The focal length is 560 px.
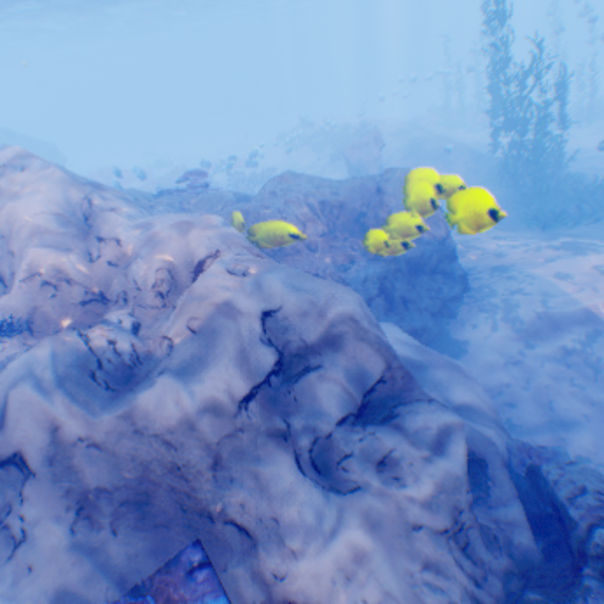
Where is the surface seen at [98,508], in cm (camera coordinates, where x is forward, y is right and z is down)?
(624, -232, 233)

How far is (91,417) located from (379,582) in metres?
3.46

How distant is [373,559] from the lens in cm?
561

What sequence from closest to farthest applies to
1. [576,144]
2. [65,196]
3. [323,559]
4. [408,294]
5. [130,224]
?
[323,559] → [130,224] → [65,196] → [408,294] → [576,144]

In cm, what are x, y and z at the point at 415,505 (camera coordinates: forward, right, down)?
(606, 116, 211)

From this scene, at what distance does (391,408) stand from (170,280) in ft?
11.6

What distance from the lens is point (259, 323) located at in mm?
6660

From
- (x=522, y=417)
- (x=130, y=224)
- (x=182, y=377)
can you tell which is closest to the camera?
(x=182, y=377)

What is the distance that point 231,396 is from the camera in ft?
20.1

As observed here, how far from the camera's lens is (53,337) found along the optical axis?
6586 mm

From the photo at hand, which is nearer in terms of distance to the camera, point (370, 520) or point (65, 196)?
point (370, 520)

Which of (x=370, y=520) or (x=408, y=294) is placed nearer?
(x=370, y=520)

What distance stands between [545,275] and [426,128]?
22.1 m

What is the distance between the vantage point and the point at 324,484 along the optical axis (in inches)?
241

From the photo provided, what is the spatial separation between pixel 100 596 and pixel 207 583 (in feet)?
6.47

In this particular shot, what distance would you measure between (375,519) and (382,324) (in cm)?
465

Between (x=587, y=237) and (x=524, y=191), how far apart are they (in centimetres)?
491

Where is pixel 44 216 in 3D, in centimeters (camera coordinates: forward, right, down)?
(937, -451, -150)

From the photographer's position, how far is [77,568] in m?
5.91

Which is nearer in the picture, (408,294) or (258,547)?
(258,547)

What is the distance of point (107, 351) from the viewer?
686cm

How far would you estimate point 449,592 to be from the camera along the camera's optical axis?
5.82 metres

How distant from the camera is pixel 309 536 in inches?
226
